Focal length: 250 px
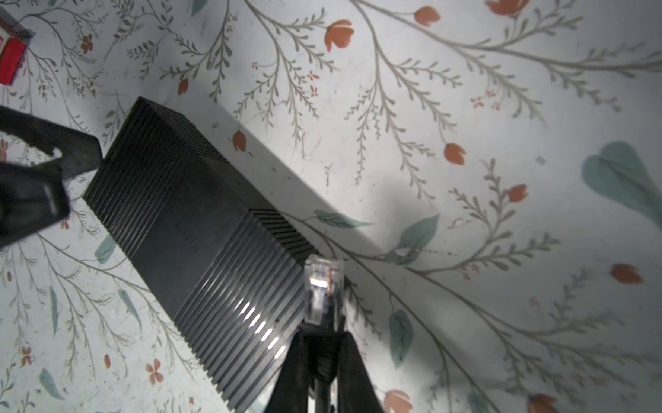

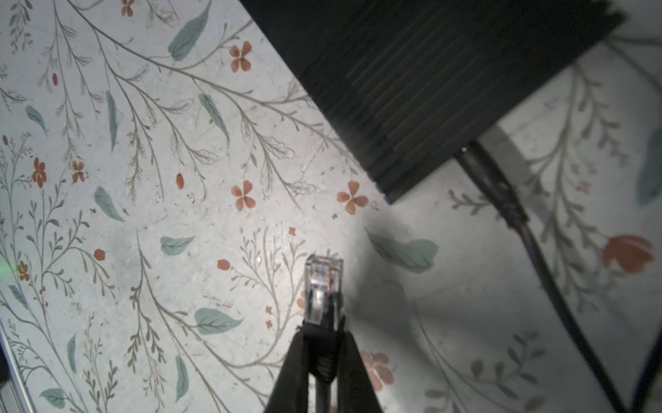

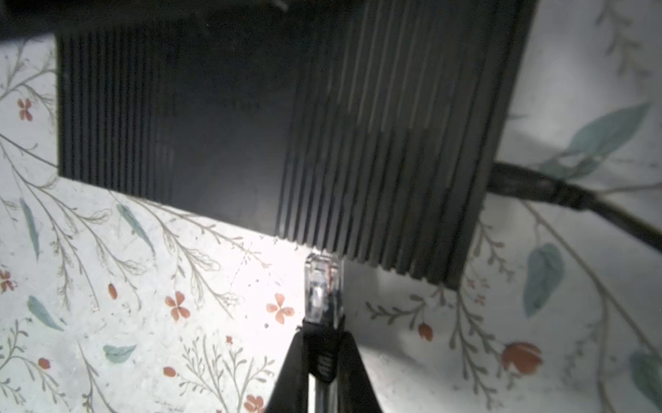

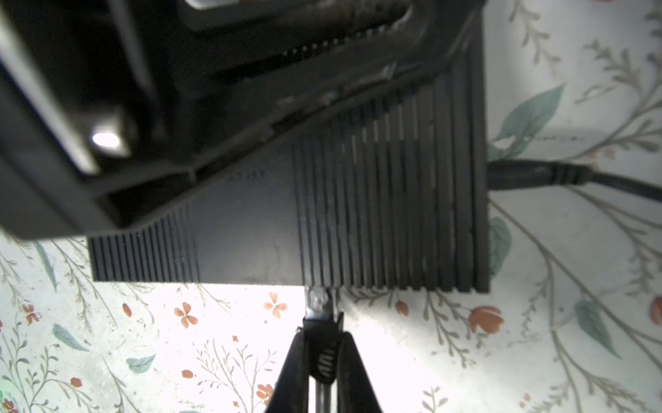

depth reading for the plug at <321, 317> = 0.08 m
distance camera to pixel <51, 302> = 0.16 m
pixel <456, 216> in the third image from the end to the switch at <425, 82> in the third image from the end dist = 0.05 m
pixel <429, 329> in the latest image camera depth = 0.10 m
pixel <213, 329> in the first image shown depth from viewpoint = 0.11 m
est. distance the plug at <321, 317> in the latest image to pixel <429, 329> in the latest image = 0.05 m
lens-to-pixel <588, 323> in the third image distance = 0.08 m
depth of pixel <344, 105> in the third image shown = 0.06 m
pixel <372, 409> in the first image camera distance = 0.06 m
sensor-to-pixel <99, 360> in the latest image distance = 0.16 m
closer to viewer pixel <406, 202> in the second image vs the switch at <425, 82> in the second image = the switch at <425, 82> in the second image
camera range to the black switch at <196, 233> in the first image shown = 0.11 m
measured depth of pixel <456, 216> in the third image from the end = 0.09 m
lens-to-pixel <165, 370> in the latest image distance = 0.15 m
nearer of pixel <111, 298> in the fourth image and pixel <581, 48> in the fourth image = pixel <581, 48> in the fourth image
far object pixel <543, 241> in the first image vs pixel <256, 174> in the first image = pixel <256, 174> in the first image
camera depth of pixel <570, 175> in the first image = 0.10 m
